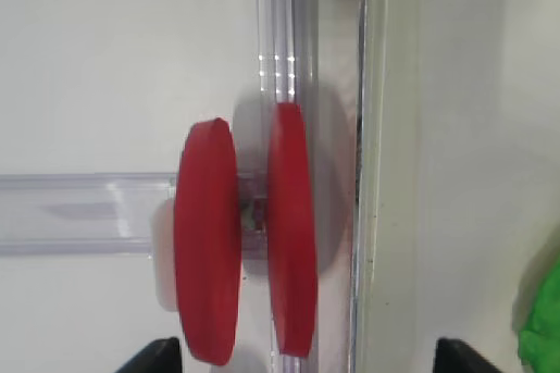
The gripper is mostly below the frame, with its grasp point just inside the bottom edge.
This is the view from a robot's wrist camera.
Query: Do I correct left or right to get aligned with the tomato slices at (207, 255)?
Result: left
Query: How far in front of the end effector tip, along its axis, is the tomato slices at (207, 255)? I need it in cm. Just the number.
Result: 3.1
